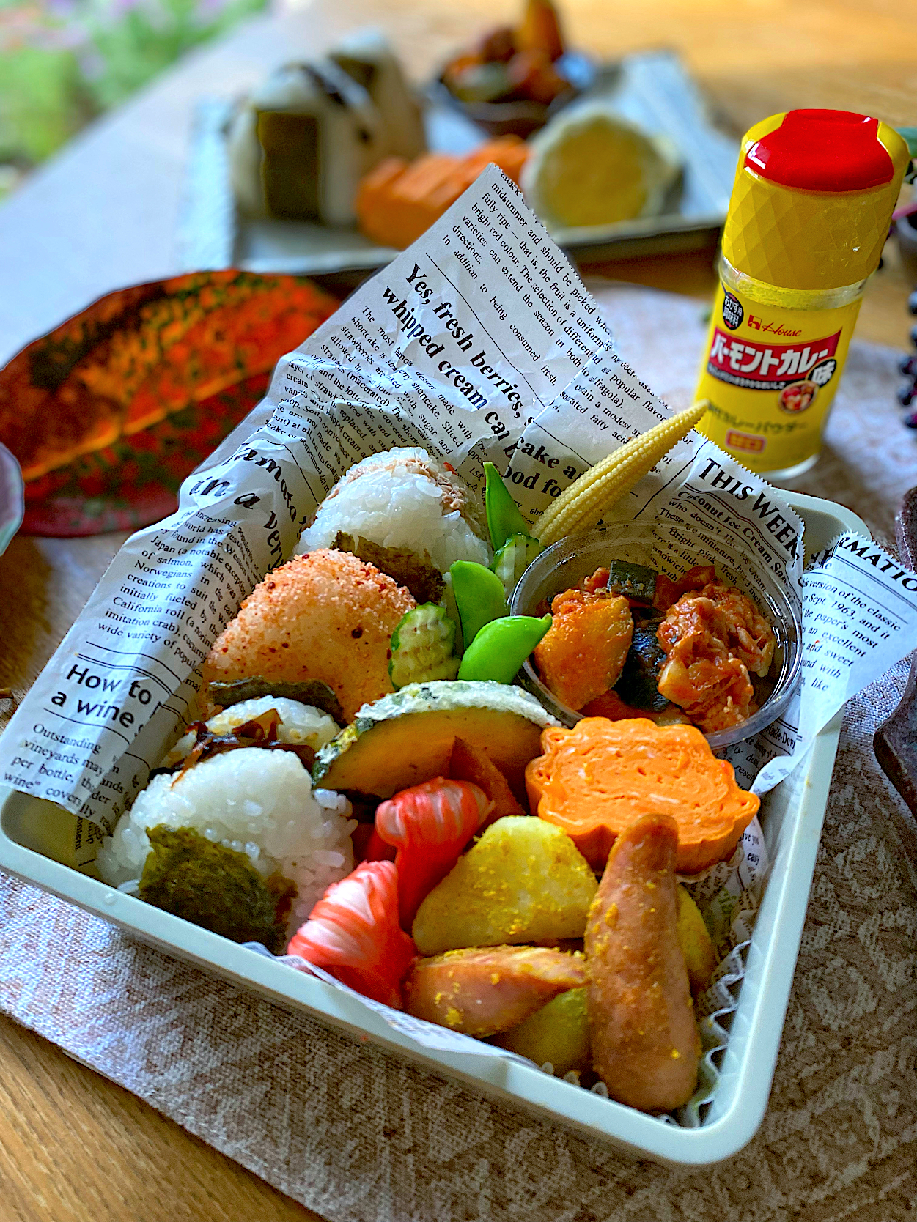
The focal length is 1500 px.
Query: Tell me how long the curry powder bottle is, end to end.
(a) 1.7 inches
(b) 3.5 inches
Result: (b)
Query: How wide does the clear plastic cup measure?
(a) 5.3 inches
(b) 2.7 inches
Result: (b)
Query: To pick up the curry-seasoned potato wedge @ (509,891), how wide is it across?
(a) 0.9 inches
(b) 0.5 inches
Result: (a)
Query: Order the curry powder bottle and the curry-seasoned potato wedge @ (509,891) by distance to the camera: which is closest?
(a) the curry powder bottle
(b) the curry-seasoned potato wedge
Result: (b)
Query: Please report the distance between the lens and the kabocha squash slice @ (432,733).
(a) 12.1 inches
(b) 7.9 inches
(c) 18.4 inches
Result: (a)
